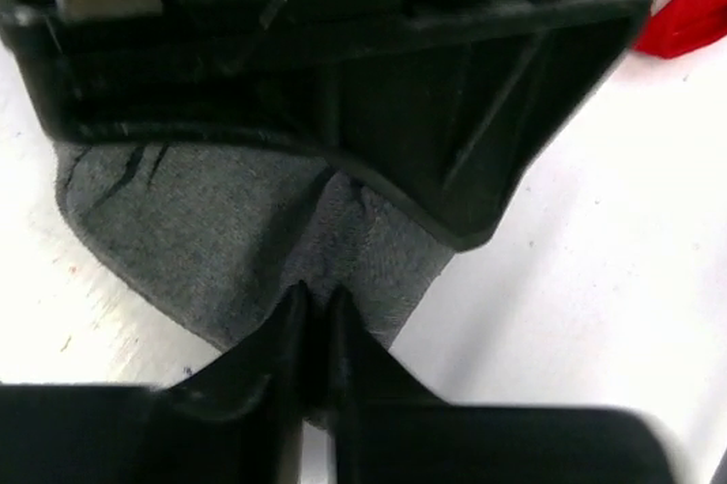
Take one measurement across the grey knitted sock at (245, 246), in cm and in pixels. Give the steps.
Physical size: about 9.8 cm
Edge pixels: (87, 246), (441, 246)
Apparent size = 441 - 87 = 354 px
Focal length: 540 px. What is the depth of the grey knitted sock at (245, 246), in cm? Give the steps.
Depth = focal length * physical size / apparent size = 540 * 9.8 / 354 = 14.9 cm
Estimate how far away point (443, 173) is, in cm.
11.6
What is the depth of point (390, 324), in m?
0.147
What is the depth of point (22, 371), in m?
0.147
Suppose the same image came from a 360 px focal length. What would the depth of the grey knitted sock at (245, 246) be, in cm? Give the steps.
Depth = focal length * physical size / apparent size = 360 * 9.8 / 354 = 10.0 cm
